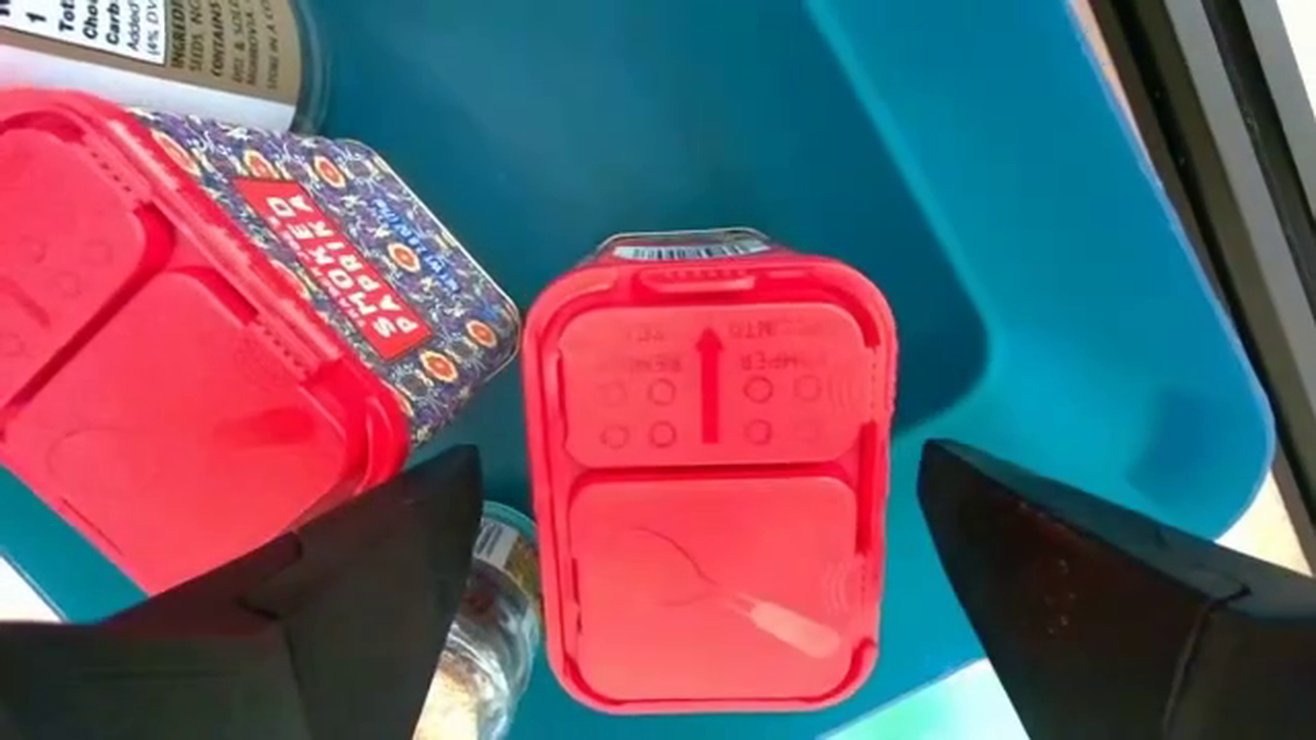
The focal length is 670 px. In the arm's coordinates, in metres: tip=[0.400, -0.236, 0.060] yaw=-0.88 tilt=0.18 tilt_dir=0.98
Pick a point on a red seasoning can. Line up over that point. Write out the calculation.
Red seasoning can: pixel (710, 514)
Going straight down, the gripper lands at: (718, 481)
Offset right in the image ≈ -0.002 m
Offset up in the image ≈ 0.003 m
Image right, in the arm's axes = (cos(yaw), sin(yaw)) = (cos(-0.88), sin(-0.88)) = (0.637, -0.771)
Image up, in the arm's axes = (-sin(yaw), cos(yaw)) = (0.771, 0.637)
Move = offset right × image right + offset up × image up = -0.002 × (0.637, -0.771) + 0.003 × (0.771, 0.637) = (0.001, 0.003) m
Target = tip + move = (0.400, -0.236) + (0.001, 0.003) = (0.401, -0.233) m
Length of the move = √(0.001² + 0.003²) = 0.003 m
Lined up to begin with (within 0.02 m)? 0.003 < 0.02, so yes
